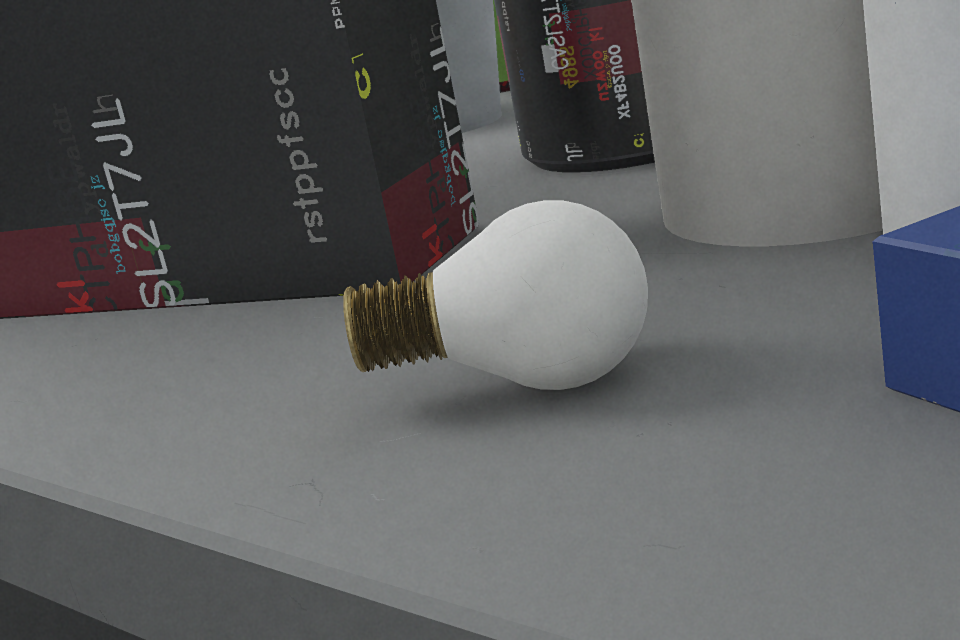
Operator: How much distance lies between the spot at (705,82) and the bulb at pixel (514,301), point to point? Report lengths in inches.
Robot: roughly 3.9 inches
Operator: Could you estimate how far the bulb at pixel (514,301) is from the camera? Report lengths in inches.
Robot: roughly 8.4 inches
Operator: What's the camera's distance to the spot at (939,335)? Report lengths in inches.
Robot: roughly 7.5 inches
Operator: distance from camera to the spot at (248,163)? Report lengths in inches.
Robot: roughly 12.3 inches
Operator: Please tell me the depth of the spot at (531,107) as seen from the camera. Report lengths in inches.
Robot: roughly 15.9 inches
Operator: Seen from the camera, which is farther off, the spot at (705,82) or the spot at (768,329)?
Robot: the spot at (705,82)
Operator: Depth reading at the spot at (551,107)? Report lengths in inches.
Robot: roughly 15.6 inches
